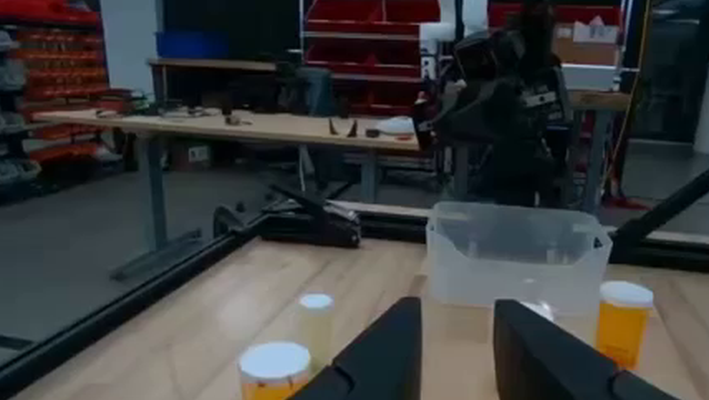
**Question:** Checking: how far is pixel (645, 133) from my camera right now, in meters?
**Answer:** ~4.799 m

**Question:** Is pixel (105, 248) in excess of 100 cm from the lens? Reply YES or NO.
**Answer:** YES

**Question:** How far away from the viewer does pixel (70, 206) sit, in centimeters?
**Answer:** ~392.9 cm

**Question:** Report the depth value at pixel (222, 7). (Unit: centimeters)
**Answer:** ~450.5 cm

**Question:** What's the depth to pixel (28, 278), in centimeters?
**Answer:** ~274.6 cm

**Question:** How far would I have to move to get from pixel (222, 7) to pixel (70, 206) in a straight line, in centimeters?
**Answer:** ~190.6 cm

